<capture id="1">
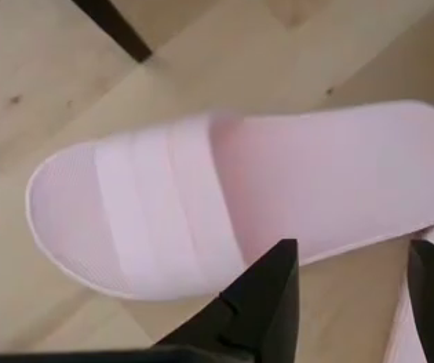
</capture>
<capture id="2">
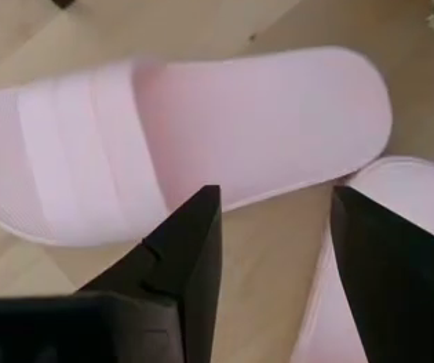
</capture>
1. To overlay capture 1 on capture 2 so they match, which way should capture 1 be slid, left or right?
left
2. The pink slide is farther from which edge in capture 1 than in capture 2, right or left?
left
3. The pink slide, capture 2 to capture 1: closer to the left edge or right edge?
right edge
